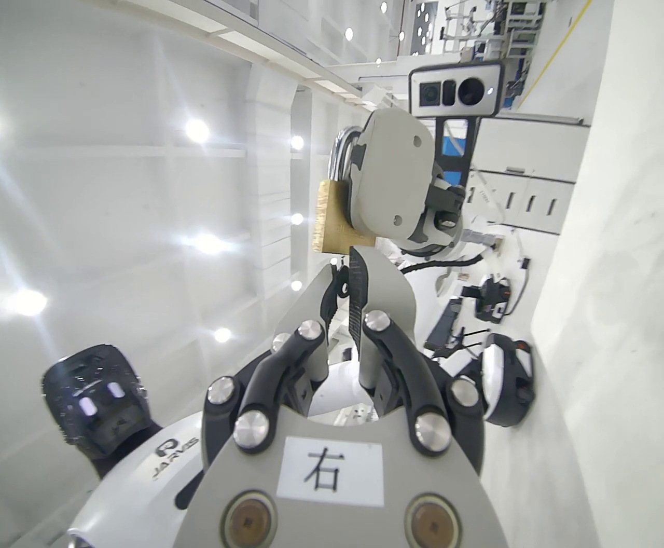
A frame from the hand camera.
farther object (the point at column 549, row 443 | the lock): point at column 549, row 443
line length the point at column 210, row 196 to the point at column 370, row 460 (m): 3.894
